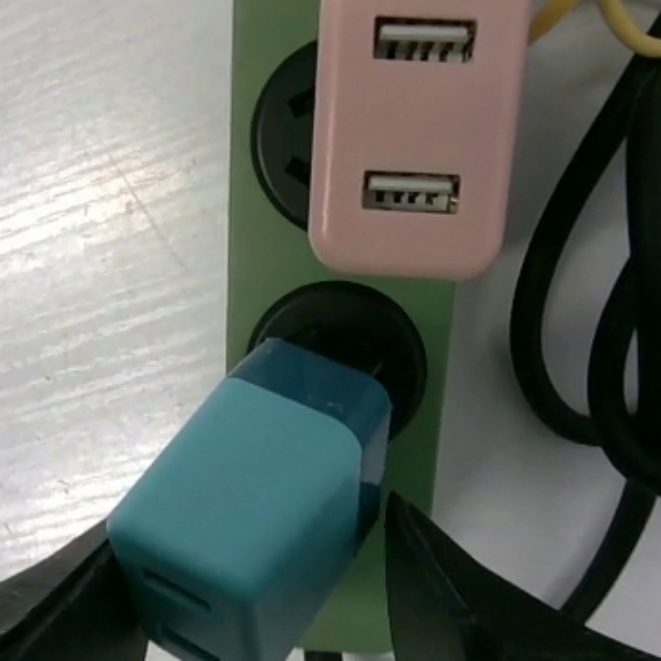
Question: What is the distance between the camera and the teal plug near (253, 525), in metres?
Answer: It's roughly 0.106 m from the lens.

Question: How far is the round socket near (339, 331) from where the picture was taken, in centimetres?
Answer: 13.7 cm from the camera.

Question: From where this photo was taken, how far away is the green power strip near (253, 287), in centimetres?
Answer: It's roughly 14.1 cm from the lens.

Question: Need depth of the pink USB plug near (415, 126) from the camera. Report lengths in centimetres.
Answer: I'd say 9.5 cm.

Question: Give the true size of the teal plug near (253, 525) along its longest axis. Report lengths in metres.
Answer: My estimate is 0.055 m.

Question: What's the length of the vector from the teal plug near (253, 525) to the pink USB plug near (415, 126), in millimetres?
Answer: 58 mm or so.

